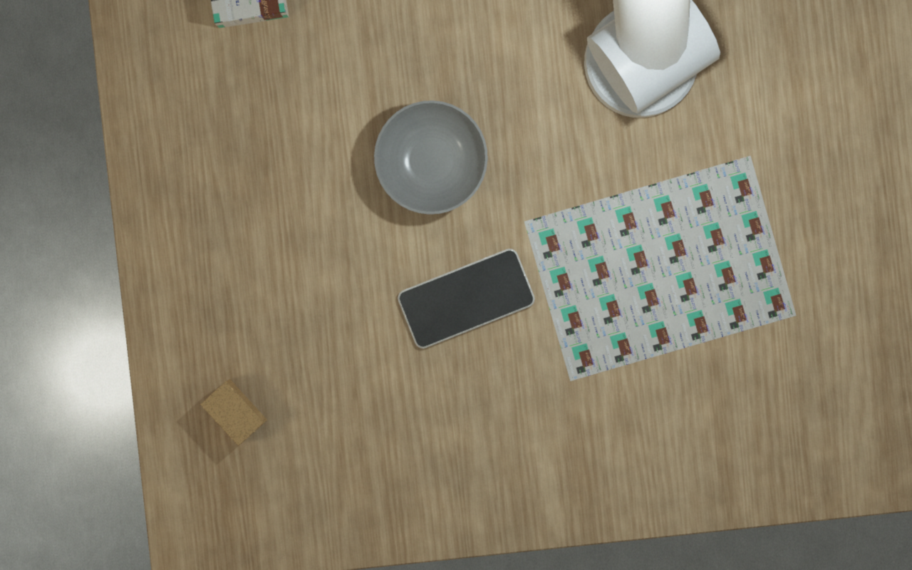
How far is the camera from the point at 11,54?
2.778 meters

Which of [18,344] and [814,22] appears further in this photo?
[18,344]

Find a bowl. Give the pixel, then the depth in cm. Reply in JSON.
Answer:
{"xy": [430, 157], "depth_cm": 184.7}

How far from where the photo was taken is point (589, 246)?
1853 millimetres

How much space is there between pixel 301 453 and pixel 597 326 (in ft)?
1.339

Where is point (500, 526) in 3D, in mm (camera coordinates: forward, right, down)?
(1860, 56, 306)

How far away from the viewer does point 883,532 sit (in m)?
2.795

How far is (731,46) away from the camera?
1.847m

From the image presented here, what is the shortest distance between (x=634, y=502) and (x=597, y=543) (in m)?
0.070

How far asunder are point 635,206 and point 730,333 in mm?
201

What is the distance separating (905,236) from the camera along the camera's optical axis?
1852 mm

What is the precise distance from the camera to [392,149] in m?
1.834

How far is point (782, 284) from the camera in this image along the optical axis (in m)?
1.853

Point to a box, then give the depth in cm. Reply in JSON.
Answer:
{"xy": [234, 412], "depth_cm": 182.2}

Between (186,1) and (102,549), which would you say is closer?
(186,1)

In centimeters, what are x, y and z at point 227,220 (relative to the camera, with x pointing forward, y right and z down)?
(185.3, -28.8, -8.1)

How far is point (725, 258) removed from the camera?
185.3 centimetres

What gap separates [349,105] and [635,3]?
1.591 feet
